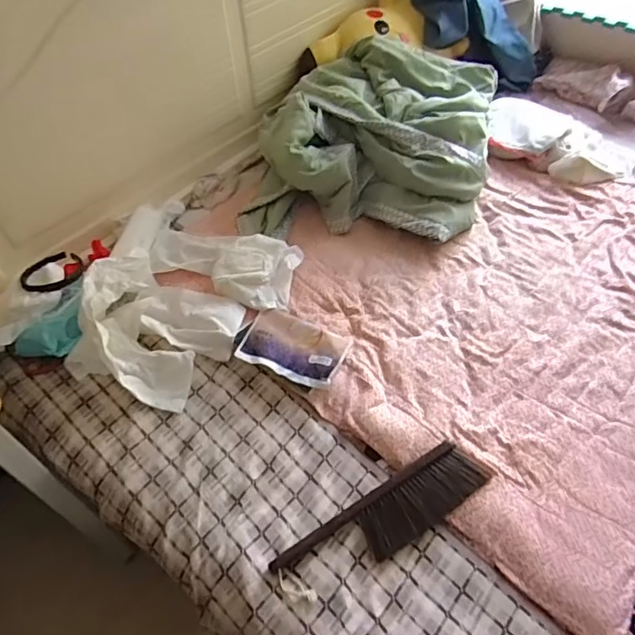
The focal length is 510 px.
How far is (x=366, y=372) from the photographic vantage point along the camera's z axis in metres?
1.004

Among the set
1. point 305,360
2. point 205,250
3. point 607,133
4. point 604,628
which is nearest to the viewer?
point 604,628

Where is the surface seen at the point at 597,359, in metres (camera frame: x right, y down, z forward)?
(0.559, 0.083, 1.028)

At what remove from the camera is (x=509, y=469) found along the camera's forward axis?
87.8 centimetres

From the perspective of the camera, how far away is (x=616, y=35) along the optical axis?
5.223 feet

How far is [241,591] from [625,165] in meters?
1.464

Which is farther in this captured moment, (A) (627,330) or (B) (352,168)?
(B) (352,168)

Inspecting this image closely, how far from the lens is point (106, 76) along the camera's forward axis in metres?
1.081

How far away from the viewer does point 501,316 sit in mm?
1100

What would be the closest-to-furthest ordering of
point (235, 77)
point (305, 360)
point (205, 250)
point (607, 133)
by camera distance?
point (305, 360) → point (205, 250) → point (235, 77) → point (607, 133)

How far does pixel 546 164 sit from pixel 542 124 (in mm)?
158

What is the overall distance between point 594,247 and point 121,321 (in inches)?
43.18

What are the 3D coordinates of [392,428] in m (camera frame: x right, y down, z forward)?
(0.133, 0.196, 0.911)

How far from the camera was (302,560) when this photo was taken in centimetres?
79.6

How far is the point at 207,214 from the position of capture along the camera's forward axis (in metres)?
1.352

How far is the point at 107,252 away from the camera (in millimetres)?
1187

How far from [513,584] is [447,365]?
39.6 cm

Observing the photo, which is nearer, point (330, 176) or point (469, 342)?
point (469, 342)

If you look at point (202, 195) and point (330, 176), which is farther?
point (202, 195)

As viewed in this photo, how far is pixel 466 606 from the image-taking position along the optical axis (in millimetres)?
757

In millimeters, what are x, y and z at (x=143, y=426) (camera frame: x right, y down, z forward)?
(-317, 199, 938)

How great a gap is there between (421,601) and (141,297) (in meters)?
0.750

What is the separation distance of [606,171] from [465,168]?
48.4 centimetres
